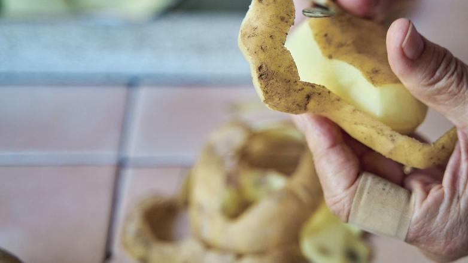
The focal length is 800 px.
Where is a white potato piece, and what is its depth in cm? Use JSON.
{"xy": [353, 83], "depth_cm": 40.5}
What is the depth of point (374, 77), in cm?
40.0
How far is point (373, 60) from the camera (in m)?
0.41
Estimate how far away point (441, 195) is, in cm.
41.3
